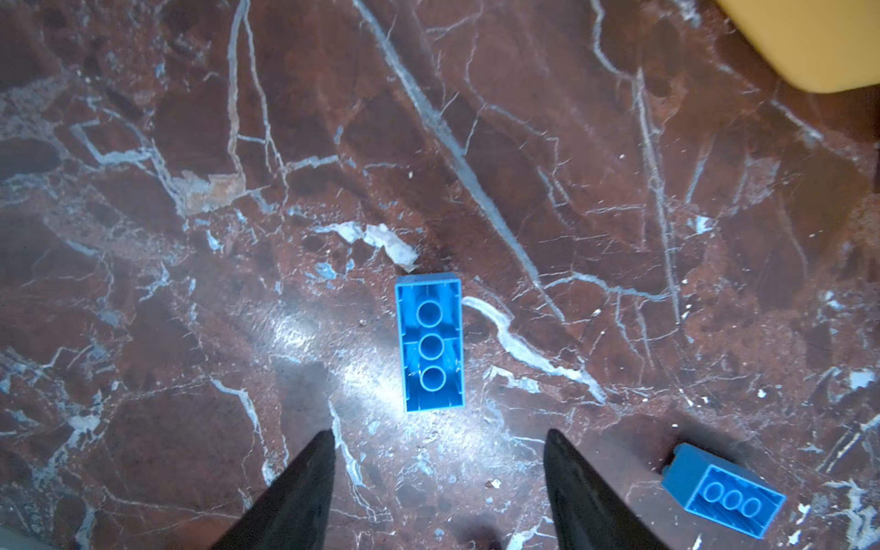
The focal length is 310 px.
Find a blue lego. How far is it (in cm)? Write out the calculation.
Location: (429, 294)
Endpoints: (426, 274), (437, 408)
Span in the image = sqrt((437 - 426)^2 + (408 - 274)^2) = 134 px
Real span ≈ 6.6 cm
Distance = focal length * real span / span in the image = 310 * 6.6 / 134 = 15.3 cm
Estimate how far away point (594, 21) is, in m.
0.158
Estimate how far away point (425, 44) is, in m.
0.152
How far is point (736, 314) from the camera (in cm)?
19.7
